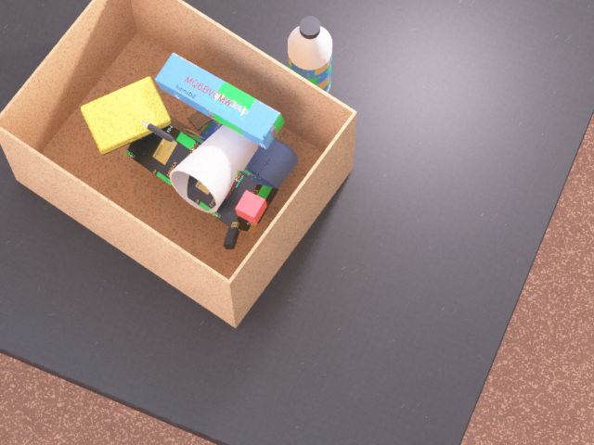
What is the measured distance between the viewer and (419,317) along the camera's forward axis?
8.210ft

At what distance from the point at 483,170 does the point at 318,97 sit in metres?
0.317

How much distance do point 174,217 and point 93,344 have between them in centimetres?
22.3

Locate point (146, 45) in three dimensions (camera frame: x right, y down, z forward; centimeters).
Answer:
(-23.0, -27.0, 264.0)

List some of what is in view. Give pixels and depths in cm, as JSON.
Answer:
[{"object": "sponge", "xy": [125, 115], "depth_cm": 243.8}, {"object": "cup", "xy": [214, 165], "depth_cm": 239.6}]

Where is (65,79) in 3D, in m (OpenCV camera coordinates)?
(-0.334, -0.207, 2.498)

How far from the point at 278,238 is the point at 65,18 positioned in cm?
53.9

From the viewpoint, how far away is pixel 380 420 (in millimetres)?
2454

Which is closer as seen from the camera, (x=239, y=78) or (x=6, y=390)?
(x=239, y=78)

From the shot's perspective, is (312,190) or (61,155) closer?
(312,190)

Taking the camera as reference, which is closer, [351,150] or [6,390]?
[351,150]

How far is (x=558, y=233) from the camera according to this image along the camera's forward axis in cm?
344.1

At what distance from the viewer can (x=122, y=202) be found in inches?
100.71

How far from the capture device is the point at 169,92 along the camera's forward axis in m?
2.457

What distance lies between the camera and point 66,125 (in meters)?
2.598

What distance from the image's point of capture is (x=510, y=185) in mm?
2568

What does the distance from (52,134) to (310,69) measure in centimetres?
40.4

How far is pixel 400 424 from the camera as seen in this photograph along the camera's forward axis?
2452 mm
